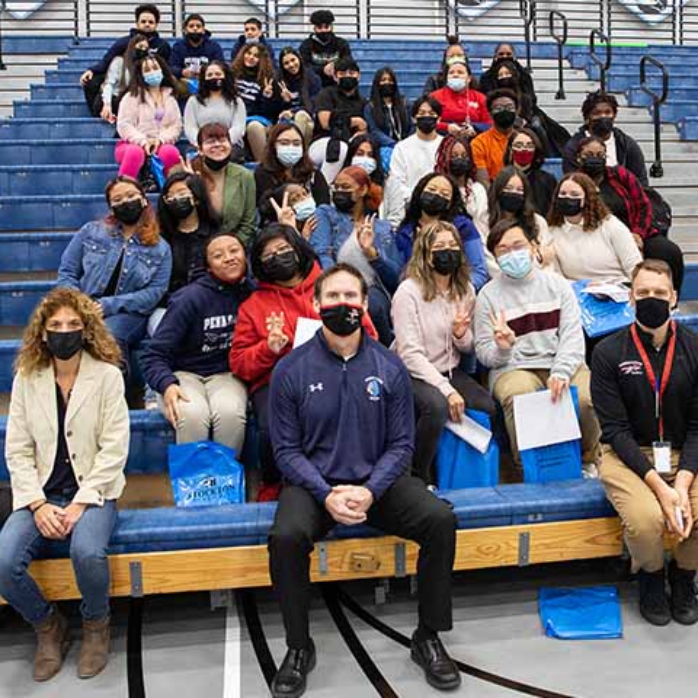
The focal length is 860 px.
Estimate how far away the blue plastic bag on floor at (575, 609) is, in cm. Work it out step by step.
Edge pixels: (538, 615), (621, 611)
Physical size ≈ 29.0 cm
Apparent size = √((621 - 538)² + (615 - 611)²) = 83 px
Depth = focal length × physical size / apparent size = 860 × 29.0 / 83 = 300.5 cm
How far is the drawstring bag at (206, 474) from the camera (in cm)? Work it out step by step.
Edge pixels: (168, 473), (244, 473)
Physical size ≈ 28.6 cm
Apparent size = 244 - 168 = 76 px
Depth = focal length × physical size / apparent size = 860 × 28.6 / 76 = 323.6 cm
